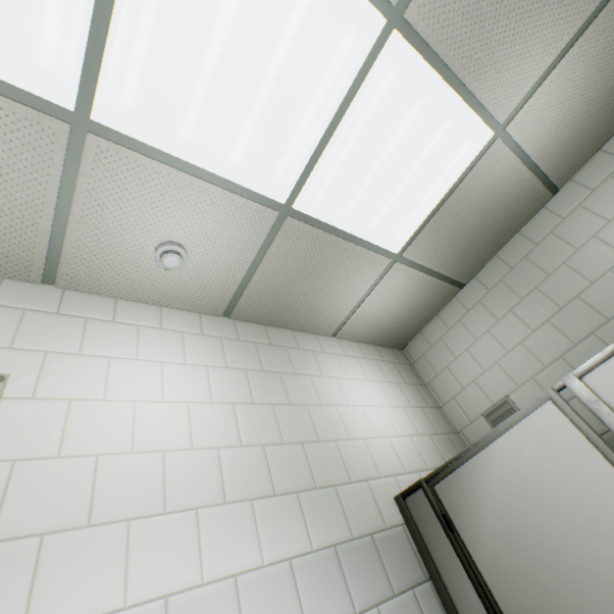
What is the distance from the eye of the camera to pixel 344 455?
1.98 m

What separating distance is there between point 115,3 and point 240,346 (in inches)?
67.6

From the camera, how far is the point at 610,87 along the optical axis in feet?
6.60

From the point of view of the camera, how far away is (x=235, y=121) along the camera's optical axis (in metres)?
1.50

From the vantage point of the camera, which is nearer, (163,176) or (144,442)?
(144,442)

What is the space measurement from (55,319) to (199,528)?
120 centimetres

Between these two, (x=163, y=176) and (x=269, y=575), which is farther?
(x=163, y=176)

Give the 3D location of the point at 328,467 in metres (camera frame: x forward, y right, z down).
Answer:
(1.86, 0.13, 0.90)

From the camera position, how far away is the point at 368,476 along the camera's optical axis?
6.43 feet

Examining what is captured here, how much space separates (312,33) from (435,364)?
2749mm

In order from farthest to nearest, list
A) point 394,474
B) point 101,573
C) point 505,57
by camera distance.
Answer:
point 394,474
point 505,57
point 101,573

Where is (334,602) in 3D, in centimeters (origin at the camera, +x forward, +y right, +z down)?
(138, 11, 122)

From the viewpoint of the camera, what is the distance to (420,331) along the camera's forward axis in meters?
3.33

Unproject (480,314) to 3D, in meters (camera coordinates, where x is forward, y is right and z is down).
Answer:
(2.87, 1.54, 0.06)

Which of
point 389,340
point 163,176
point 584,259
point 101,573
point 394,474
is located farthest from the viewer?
point 389,340

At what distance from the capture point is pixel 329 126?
166cm

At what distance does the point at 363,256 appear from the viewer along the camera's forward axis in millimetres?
2342

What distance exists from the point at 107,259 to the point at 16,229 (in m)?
0.38

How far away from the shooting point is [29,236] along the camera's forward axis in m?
1.56

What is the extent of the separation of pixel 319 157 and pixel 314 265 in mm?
726

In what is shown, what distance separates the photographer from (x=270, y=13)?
1.27m

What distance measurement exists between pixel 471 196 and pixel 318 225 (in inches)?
45.1
